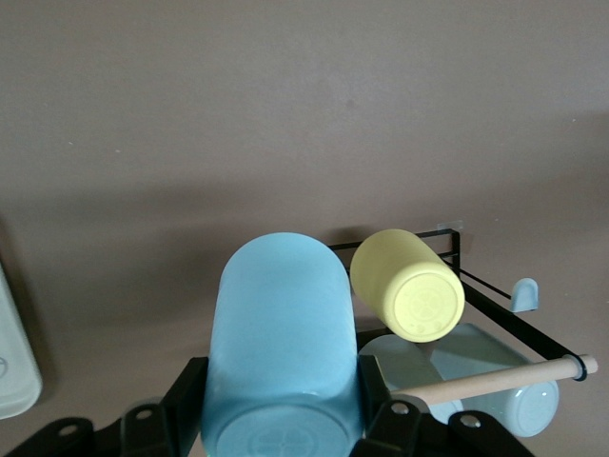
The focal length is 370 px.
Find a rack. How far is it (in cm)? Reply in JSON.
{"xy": [493, 306], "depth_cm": 32.4}
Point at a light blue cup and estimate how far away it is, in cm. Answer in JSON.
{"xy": [281, 343], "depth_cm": 12.9}
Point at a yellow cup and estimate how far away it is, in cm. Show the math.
Pixel: (409, 286)
Edge pixels: (376, 316), (437, 255)
Span in the image = sqrt((437 - 376)^2 + (316 - 255)^2) = 86 px
True span: about 6.2 cm
Distance from the camera = focal length * true span / span in the image = 370 * 6.2 / 86 = 26.7 cm
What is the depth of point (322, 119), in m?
0.370
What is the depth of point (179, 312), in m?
0.389
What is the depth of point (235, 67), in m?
0.344
